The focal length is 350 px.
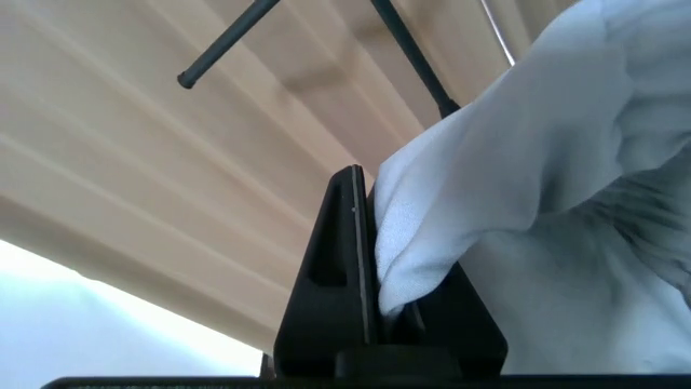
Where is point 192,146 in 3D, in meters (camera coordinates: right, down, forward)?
(-0.332, -0.107, 0.770)

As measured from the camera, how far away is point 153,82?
0.67 metres

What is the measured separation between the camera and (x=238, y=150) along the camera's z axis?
780 millimetres

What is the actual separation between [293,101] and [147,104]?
295 millimetres

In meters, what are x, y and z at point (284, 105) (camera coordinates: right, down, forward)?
(-0.118, -0.180, 0.705)

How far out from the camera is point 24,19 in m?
0.59

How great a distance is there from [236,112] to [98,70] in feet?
0.85

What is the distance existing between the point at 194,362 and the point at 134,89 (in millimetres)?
1051

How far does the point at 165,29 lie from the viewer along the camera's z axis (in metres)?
0.60

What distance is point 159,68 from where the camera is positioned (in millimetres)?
649

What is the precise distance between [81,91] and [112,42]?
138 mm

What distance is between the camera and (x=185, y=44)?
62.0 cm

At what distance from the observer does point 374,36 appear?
613mm

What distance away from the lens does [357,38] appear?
61.4cm

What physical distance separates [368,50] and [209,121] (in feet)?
1.16

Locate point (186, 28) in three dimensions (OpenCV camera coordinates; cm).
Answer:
(-27.2, -28.8, 60.1)

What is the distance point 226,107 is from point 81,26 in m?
0.27

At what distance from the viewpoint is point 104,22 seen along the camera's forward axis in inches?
23.32
